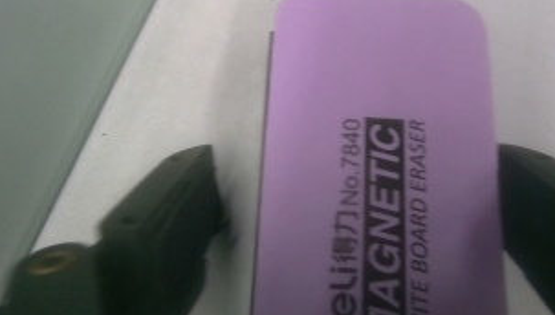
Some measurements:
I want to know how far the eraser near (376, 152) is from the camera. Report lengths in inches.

Looks like 3.3 inches.

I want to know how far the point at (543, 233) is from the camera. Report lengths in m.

The point at (543, 233) sits about 0.069 metres away.

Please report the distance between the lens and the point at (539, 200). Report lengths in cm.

I'd say 7.0 centimetres.

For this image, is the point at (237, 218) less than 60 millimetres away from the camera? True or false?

false

